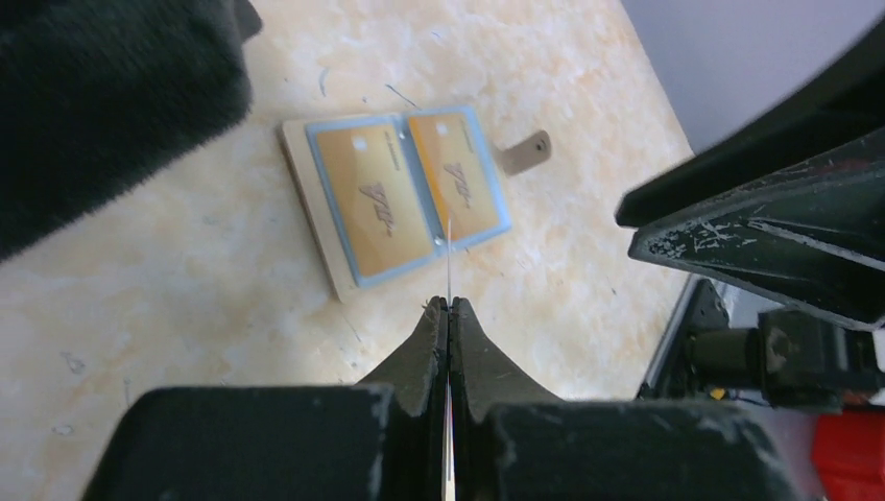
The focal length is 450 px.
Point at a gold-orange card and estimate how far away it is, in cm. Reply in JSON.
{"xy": [440, 133], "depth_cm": 30.7}
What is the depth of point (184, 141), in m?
0.114
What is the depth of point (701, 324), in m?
0.490
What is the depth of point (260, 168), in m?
0.237
